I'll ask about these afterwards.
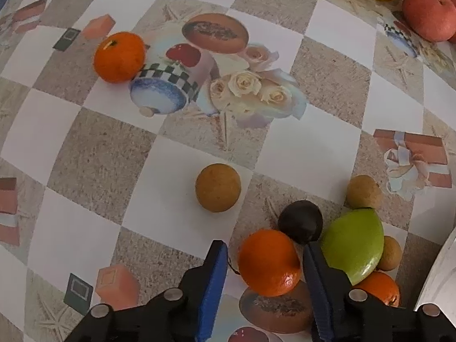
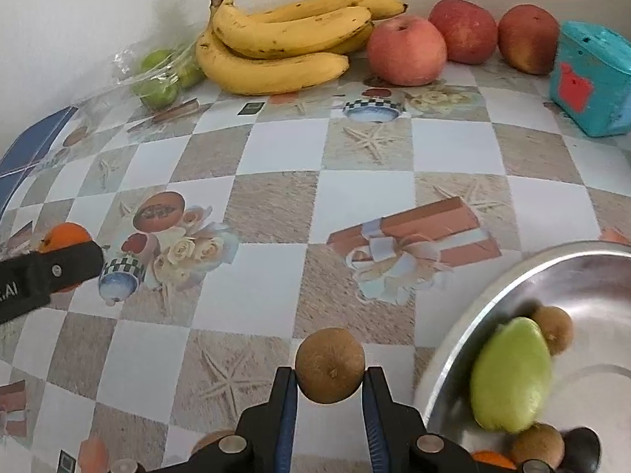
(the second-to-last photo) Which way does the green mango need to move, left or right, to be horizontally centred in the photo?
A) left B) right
A)
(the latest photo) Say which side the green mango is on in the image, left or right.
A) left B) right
B)
